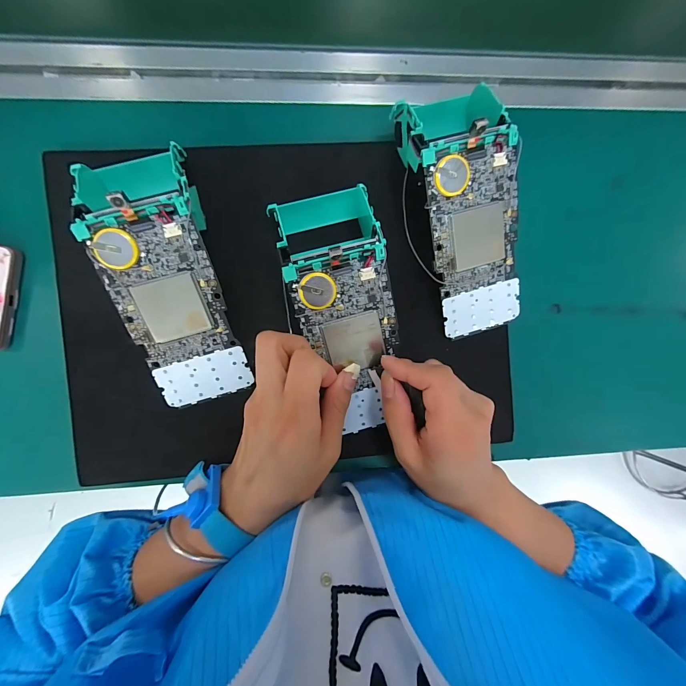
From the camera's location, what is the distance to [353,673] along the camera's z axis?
145 millimetres

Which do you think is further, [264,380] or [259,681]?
[264,380]

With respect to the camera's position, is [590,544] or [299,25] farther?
[299,25]

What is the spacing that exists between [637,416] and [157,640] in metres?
1.12

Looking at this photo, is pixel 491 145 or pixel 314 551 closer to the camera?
pixel 314 551

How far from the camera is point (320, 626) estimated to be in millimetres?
152

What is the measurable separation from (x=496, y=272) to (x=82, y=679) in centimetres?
32.9

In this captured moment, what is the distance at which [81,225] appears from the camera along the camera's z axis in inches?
7.53

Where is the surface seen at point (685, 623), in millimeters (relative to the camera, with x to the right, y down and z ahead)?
(220, 180, 206)

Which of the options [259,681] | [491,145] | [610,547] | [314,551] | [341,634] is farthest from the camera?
[610,547]

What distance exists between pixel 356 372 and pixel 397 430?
1.90 inches

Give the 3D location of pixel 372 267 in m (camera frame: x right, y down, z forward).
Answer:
(0.020, -0.051, 0.214)

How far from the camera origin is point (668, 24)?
0.80 metres

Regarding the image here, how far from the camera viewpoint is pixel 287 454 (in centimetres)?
19.1

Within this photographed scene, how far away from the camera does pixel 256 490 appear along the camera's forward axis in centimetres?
20.3

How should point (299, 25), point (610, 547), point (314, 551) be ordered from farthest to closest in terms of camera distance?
point (299, 25) > point (610, 547) > point (314, 551)

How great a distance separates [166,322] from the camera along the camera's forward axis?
219 mm

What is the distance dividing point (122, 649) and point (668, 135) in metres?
1.15

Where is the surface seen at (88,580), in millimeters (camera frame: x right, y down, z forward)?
(-163, 152, 204)

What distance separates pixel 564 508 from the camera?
288 millimetres

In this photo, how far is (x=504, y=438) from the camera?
26.4cm

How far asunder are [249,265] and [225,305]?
4.5 cm
